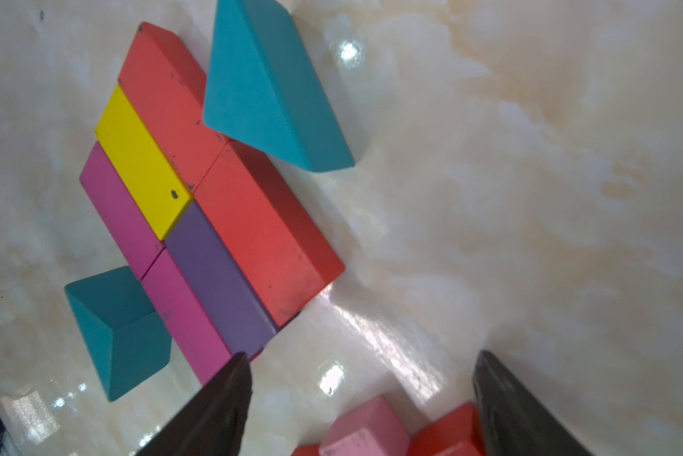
**Question:** Give me the fingertip distance to the flat rectangle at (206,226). Give it in cm.
**Answer:** 7.8

**Question:** For the next grasp on the loose red brick at (446,449), shift left or shift right?
**Answer:** right

**Question:** how far left right up down to get on the pink brick at (365,436)
Give it in cm.
**Answer:** 0.1 to the right, then 2.4 down

**Question:** To center the gripper's aim on the loose red brick at (446,449), which vertical direction in the camera picture?
**Answer:** down

